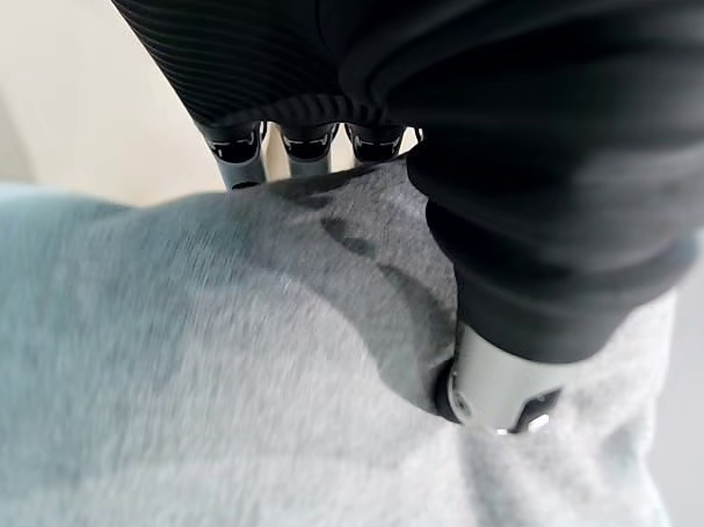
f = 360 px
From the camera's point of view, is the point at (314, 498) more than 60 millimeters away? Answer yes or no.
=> yes
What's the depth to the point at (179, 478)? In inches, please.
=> That's 3.4 inches.
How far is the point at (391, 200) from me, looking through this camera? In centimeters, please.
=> Roughly 10.6 centimeters.
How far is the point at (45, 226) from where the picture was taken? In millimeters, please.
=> Roughly 117 millimeters.
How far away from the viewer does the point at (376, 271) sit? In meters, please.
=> I'd estimate 0.103 meters.
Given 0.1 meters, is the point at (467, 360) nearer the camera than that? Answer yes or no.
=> yes
